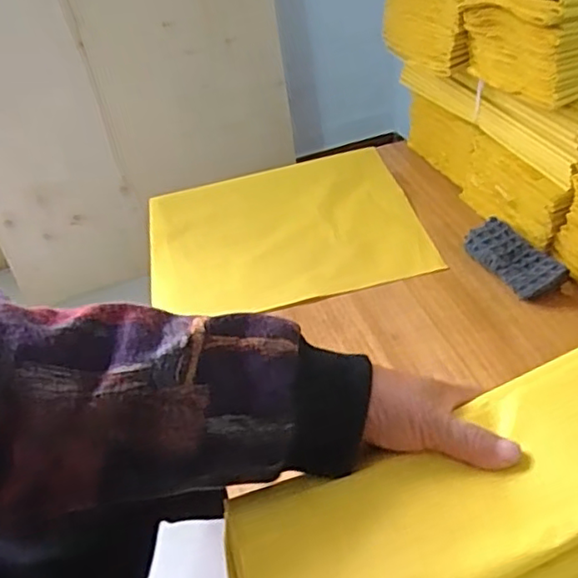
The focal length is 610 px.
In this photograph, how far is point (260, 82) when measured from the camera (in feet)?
3.713

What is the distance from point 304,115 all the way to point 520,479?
1202 millimetres

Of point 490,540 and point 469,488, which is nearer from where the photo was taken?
point 490,540

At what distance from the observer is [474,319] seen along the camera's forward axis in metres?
0.567

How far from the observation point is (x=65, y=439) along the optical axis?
31.8 centimetres

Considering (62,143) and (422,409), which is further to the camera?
(62,143)

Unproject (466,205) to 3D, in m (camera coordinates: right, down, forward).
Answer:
(0.212, -0.100, 0.694)

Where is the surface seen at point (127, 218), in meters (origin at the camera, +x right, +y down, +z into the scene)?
(-0.307, -0.143, 1.228)

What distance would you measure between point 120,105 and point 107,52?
0.319ft

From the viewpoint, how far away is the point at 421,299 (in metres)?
0.593

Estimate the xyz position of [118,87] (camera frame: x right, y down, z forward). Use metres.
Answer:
(-0.299, -0.362, 1.106)

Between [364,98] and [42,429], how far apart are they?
1.243 m

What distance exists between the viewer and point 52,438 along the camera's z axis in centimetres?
31.5

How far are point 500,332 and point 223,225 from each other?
1.104ft

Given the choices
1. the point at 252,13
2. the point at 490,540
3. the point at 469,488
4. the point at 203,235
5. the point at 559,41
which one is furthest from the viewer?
the point at 252,13

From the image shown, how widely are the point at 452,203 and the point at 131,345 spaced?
0.477m

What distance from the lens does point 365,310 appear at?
0.591 meters

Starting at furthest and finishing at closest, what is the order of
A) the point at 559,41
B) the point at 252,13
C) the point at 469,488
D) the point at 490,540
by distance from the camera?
the point at 252,13 → the point at 559,41 → the point at 469,488 → the point at 490,540

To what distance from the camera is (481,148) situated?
2.127 ft

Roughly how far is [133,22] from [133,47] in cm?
4.2

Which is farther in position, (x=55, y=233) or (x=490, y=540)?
(x=55, y=233)

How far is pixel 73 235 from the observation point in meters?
1.217

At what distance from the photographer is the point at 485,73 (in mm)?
593
